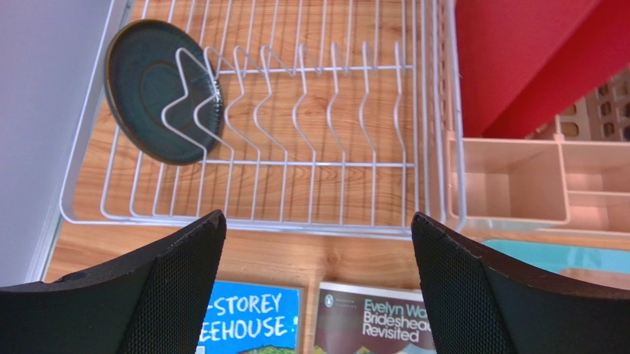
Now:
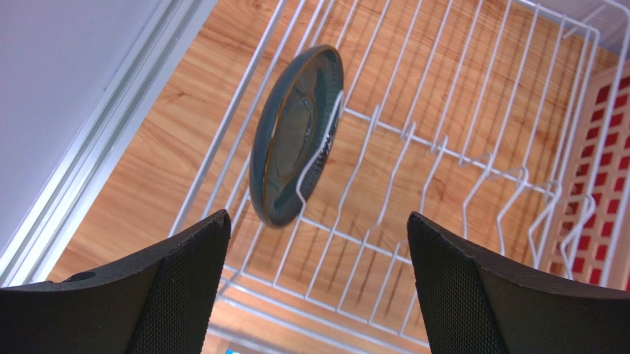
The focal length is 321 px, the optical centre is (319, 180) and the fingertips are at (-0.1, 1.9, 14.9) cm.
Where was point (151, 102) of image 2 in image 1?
[91, 127]
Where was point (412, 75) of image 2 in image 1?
[265, 30]
